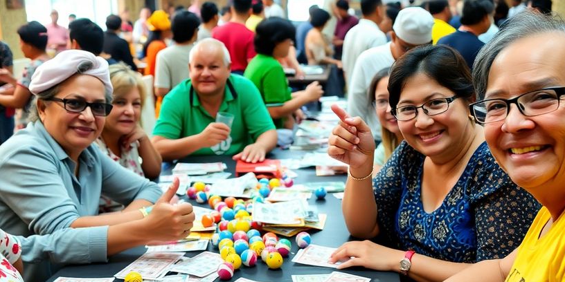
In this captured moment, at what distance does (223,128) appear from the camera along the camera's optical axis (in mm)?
3440

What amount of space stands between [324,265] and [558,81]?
111cm

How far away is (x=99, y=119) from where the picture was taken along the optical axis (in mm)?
2337

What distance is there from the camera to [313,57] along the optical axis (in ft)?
28.8

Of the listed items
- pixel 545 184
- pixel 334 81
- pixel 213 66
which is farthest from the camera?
pixel 334 81

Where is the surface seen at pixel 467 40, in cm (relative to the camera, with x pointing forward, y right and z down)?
(472, 149, -81)

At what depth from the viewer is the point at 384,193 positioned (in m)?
2.32

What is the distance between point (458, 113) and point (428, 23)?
2262mm

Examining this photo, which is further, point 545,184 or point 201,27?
point 201,27

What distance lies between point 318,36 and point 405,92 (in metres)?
6.71

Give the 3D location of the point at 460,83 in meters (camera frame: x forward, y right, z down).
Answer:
(2.06, 0.62, -0.20)

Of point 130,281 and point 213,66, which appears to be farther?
point 213,66

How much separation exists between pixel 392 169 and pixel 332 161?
112 centimetres

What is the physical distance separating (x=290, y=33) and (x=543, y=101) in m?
3.92

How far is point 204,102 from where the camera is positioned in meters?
3.81

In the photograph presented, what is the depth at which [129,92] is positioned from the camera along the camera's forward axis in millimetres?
2959

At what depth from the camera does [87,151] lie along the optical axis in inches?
99.1

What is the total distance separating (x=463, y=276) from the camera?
1747 mm

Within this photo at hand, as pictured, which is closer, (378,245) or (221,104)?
(378,245)

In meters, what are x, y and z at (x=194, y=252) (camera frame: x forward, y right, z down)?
(2.13, -0.33, 0.42)

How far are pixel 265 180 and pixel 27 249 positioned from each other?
132 centimetres

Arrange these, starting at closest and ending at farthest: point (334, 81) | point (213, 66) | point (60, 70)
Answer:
1. point (60, 70)
2. point (213, 66)
3. point (334, 81)

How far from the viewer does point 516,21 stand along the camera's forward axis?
129cm
